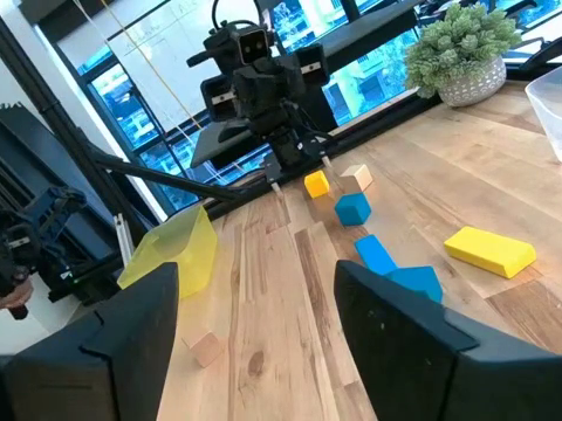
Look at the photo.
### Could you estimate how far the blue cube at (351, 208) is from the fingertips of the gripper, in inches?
15.3

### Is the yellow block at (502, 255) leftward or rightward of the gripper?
right

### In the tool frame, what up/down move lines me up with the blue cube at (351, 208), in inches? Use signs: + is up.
-4.1

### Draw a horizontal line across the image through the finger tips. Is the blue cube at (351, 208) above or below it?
above

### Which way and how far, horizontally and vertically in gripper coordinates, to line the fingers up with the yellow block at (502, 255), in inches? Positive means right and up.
(8.2, -3.2)

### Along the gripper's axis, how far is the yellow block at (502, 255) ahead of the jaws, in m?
0.171

